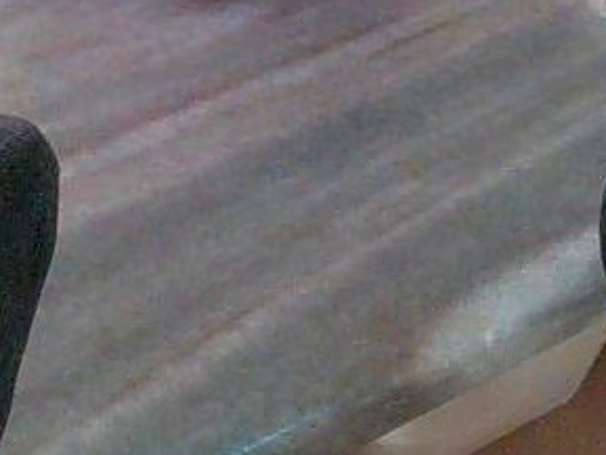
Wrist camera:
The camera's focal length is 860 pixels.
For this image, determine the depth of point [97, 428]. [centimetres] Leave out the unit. 13
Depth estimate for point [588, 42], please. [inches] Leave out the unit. 8
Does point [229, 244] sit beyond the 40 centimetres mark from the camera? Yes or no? no
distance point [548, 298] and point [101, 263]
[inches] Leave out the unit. 3
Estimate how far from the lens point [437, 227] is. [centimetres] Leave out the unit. 16
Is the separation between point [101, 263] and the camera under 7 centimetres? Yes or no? no
